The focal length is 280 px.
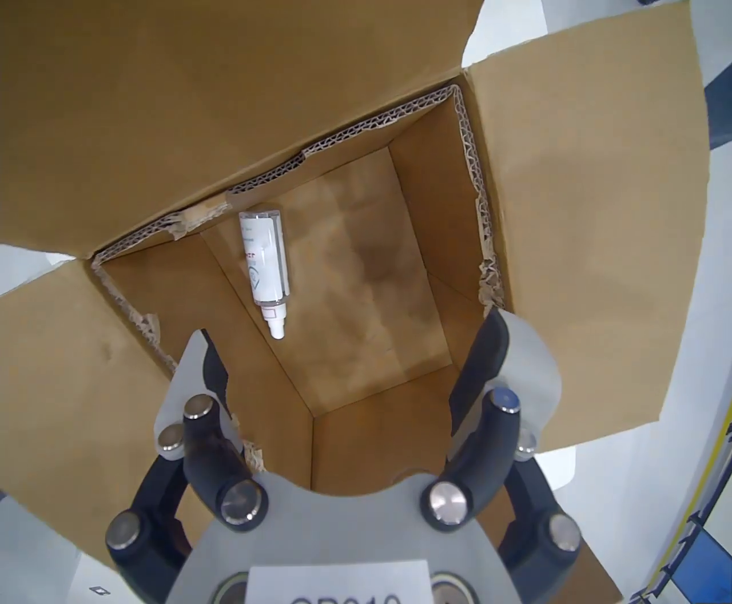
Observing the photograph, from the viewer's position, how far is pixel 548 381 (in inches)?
3.11

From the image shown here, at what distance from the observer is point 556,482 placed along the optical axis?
1.766 ft

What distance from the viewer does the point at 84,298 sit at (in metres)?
0.156

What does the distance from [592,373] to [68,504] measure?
39.3 centimetres

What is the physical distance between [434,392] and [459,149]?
28.9 cm

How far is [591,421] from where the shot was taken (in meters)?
0.233

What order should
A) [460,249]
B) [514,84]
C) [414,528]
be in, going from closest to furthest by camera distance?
1. [414,528]
2. [514,84]
3. [460,249]

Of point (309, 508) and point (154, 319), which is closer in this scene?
point (309, 508)

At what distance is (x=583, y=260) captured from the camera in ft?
0.561

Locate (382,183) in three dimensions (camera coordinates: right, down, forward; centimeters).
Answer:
(2.5, -13.0, 29.5)

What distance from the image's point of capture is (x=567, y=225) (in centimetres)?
16.2

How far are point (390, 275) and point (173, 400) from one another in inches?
10.89

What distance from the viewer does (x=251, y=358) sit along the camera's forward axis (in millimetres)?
298

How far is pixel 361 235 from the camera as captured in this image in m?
0.315

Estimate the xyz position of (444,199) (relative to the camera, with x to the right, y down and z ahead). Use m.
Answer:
(0.065, -0.079, 0.207)

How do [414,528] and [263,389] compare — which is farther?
[263,389]

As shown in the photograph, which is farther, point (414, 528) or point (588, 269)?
point (588, 269)

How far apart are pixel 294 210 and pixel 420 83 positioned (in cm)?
19.3

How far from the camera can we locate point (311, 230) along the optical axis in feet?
1.004

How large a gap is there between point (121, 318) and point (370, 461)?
0.894 feet

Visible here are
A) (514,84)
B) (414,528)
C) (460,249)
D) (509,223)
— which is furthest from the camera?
(460,249)

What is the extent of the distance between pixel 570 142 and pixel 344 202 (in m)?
0.206

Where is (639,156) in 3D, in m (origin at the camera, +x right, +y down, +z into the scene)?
(0.156, -0.083, 0.138)
